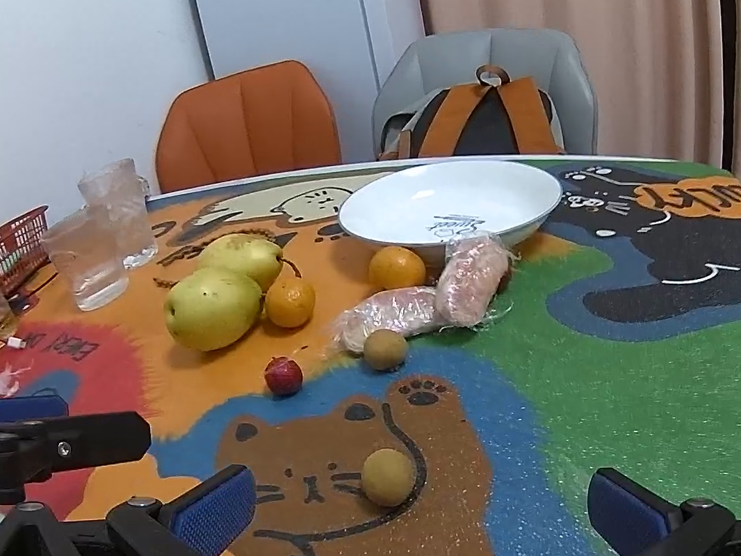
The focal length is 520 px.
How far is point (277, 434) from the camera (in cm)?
30.7
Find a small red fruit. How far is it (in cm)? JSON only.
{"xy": [283, 374], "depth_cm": 32.8}
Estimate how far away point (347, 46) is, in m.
1.170
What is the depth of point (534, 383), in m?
0.310
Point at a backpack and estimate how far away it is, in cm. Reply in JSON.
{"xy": [510, 116], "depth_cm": 87.5}
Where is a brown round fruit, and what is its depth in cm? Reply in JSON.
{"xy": [387, 471], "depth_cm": 24.7}
